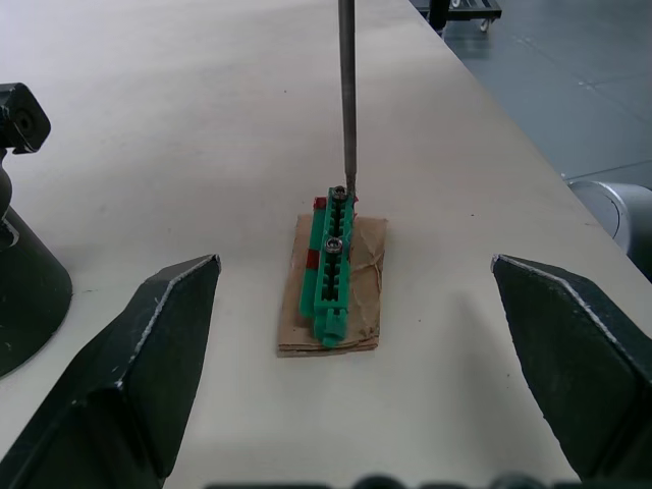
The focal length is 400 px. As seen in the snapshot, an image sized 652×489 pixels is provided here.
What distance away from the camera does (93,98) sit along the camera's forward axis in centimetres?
21.1

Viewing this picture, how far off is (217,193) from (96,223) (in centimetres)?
4.4

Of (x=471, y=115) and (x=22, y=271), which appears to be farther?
(x=471, y=115)

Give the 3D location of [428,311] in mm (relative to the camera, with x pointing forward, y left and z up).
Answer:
(113, -29, -19)

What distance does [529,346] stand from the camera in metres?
0.08

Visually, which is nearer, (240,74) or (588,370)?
(588,370)

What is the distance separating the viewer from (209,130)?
7.15 inches

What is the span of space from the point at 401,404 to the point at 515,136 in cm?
12.7

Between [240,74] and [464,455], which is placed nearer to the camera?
[464,455]

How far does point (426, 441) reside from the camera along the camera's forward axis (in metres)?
0.09

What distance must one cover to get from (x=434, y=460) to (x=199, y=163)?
13.5 cm

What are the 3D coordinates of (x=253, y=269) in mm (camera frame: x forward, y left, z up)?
(127, 23, -8)

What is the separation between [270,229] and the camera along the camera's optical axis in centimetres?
13.8

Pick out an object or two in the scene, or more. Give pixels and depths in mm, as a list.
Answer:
- green block (332, 260): 112 mm

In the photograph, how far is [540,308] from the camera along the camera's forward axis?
8.0 centimetres

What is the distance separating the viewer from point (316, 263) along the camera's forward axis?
118 millimetres

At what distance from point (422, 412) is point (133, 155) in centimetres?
15.2

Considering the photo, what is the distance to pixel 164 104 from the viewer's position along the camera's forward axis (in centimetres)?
20.1
